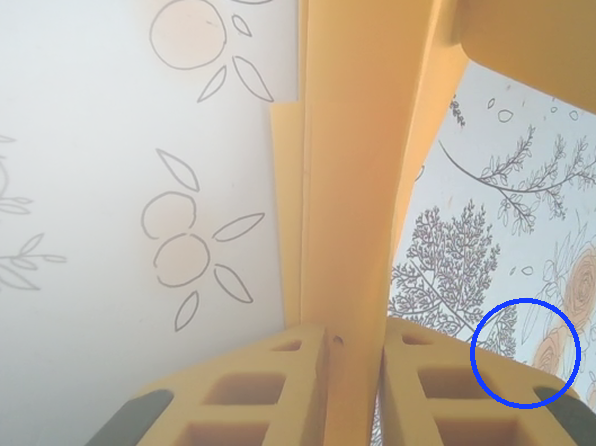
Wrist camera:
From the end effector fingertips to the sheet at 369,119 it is 4.7 cm.
